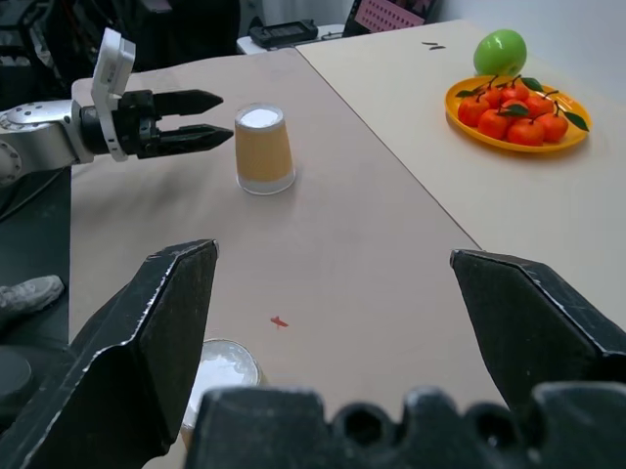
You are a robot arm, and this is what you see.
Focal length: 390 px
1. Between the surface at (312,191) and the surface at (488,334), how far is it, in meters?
Somewhere around 0.374 m.
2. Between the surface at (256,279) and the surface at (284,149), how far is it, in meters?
Somewhere around 0.147 m.
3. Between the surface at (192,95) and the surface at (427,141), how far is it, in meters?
Somewhere around 0.309 m.
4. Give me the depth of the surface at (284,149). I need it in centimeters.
About 41.9 cm.
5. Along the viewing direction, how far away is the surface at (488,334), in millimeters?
Depth: 85 mm.
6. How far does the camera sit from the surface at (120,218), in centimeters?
Maybe 41.1 cm.
